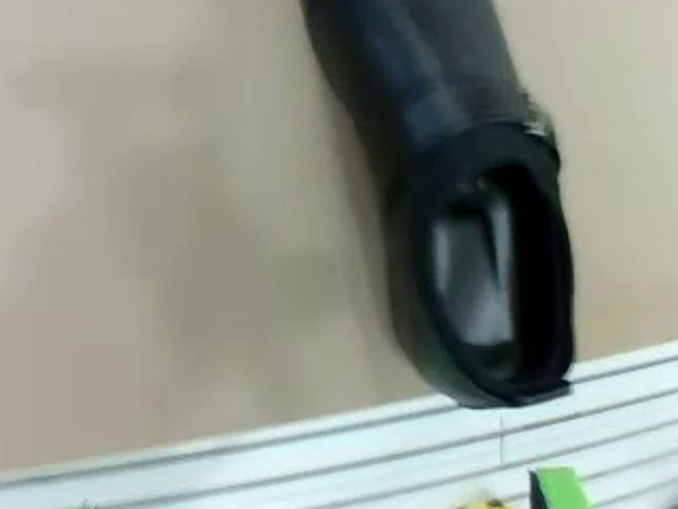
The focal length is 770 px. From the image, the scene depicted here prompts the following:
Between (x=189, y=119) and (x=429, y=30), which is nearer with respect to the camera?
(x=429, y=30)

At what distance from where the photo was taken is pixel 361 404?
0.387 meters

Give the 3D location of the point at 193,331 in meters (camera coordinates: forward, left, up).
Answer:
(0.357, 0.068, -0.036)

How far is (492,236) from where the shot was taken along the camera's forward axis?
0.323 metres

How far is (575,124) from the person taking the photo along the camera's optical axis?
1.302ft

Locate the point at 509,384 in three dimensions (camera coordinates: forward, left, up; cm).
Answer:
(30.9, -7.0, -5.3)

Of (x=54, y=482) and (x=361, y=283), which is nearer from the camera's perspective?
(x=361, y=283)

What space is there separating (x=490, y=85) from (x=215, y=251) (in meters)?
0.146

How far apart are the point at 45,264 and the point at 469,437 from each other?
358 millimetres

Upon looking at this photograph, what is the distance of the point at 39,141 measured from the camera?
32.3 cm

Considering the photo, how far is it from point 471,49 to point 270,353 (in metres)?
0.171

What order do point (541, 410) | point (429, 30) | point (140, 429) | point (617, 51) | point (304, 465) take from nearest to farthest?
point (429, 30) → point (140, 429) → point (617, 51) → point (304, 465) → point (541, 410)

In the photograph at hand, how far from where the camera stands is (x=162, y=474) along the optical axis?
1.670ft

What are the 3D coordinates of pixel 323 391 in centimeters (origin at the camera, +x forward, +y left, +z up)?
(38.0, 0.8, -6.8)

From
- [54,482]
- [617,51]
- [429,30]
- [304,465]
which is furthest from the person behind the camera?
[304,465]

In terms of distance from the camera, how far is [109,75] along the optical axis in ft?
1.074

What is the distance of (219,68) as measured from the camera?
0.341 m

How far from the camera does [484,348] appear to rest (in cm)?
31.8

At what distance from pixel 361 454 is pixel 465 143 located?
32.6cm

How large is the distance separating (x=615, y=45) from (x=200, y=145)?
9.10 inches

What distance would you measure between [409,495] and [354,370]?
0.224m

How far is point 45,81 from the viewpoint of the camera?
1.048ft

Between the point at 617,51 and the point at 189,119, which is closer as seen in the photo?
the point at 189,119
